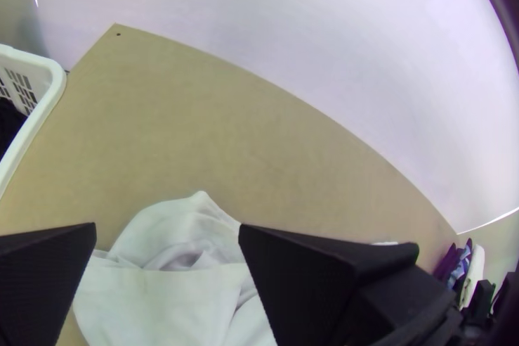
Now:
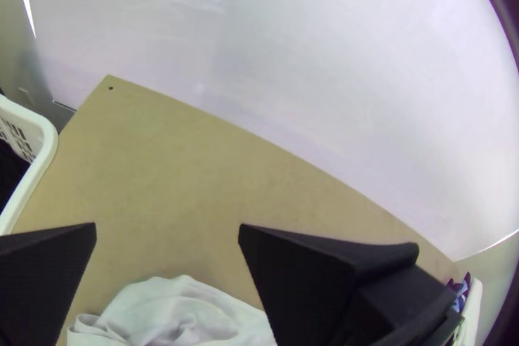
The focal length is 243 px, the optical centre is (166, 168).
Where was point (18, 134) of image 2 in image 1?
[23, 84]
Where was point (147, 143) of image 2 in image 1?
[155, 80]
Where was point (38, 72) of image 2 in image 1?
[37, 38]
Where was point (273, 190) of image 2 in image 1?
[279, 126]
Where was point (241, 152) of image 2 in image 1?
[247, 91]
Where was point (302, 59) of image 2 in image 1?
[300, 12]
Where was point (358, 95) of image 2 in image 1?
[355, 48]
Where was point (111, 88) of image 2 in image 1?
[118, 34]
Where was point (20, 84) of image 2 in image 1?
hidden
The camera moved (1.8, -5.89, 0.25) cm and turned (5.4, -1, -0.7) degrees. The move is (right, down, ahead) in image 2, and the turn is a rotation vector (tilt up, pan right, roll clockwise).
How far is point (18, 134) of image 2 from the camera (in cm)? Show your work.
Same point in image 1: (23, 84)
Lens distortion: too large to triangulate
Estimated depth ≈ 38.9 cm
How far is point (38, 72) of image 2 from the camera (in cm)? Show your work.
Same point in image 1: (37, 38)
Lens distortion: too large to triangulate
Estimated depth ≈ 74.3 cm
